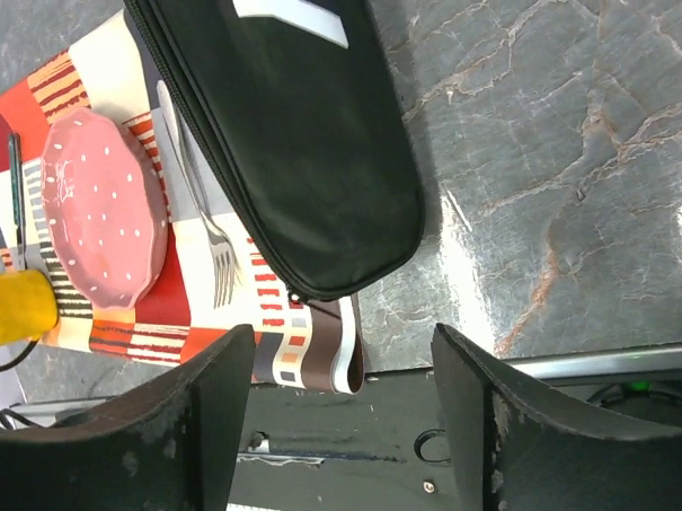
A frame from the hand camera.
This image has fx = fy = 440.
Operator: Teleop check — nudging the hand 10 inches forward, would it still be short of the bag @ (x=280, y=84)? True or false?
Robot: false
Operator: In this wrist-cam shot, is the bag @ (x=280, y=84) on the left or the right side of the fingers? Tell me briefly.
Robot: Looks like left.
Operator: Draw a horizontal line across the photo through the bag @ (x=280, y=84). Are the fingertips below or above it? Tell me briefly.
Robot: In the photo, the fingertips are below the bag @ (x=280, y=84).
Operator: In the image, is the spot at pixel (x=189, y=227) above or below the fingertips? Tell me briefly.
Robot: The spot at pixel (x=189, y=227) appears above the fingertips in the image.
